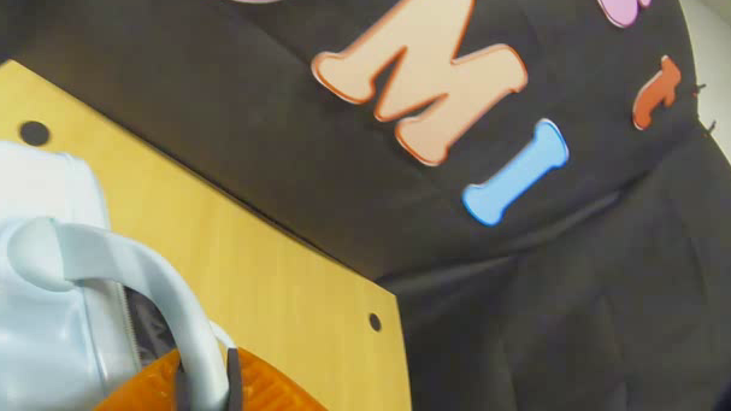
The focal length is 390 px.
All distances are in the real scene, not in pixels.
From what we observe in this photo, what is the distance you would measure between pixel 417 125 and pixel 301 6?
28.8cm

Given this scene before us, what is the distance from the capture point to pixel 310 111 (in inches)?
22.73

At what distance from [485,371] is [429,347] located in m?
0.189

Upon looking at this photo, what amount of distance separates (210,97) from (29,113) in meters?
0.304

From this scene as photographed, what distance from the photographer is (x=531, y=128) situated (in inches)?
26.89

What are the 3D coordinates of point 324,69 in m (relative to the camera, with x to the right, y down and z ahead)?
(-0.048, -0.223, 0.530)

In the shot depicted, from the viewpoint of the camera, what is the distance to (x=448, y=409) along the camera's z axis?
95.3 cm

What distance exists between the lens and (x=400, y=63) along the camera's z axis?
547 mm

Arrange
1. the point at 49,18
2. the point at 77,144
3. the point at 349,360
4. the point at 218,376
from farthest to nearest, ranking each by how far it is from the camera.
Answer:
the point at 349,360 → the point at 77,144 → the point at 49,18 → the point at 218,376

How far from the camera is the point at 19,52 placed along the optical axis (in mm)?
376

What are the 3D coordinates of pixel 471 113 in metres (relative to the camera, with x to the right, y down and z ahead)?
(0.194, -0.171, 0.641)

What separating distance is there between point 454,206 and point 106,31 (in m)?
0.735

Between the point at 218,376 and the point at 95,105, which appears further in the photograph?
the point at 95,105

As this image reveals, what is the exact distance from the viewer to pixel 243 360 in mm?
124

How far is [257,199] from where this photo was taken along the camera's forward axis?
0.705 m

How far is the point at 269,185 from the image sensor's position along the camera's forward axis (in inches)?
26.86

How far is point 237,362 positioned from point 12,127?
56.6 centimetres

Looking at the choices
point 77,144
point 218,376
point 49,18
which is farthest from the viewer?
point 77,144

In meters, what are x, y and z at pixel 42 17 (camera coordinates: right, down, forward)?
(-0.437, -0.328, 0.350)

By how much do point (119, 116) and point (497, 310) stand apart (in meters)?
0.982

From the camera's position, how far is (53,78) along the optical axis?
0.432 meters

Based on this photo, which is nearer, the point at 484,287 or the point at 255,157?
the point at 255,157

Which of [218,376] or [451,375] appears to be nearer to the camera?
[218,376]
